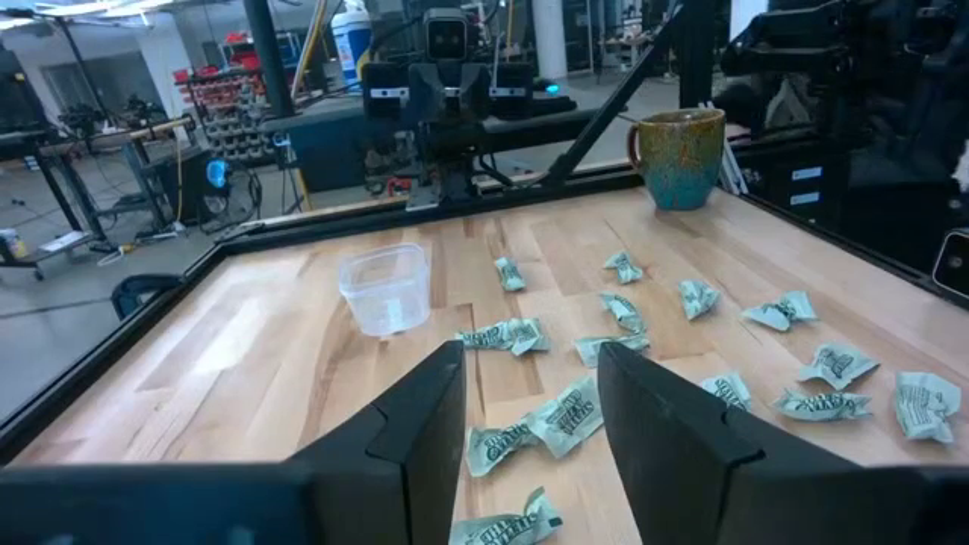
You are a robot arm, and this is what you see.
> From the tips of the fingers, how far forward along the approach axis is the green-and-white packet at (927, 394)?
Approximately 15.2 cm.
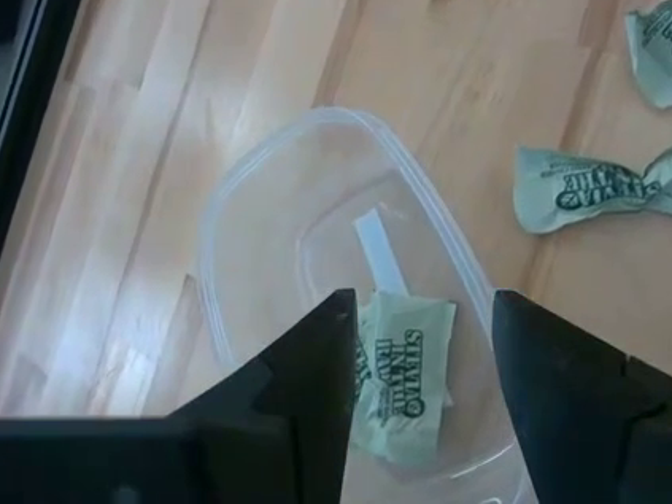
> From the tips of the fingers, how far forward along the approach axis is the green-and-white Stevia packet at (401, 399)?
Approximately 5.7 cm.
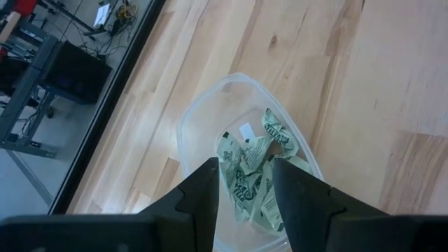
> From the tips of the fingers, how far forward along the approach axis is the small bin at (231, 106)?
Approximately 15.2 cm.
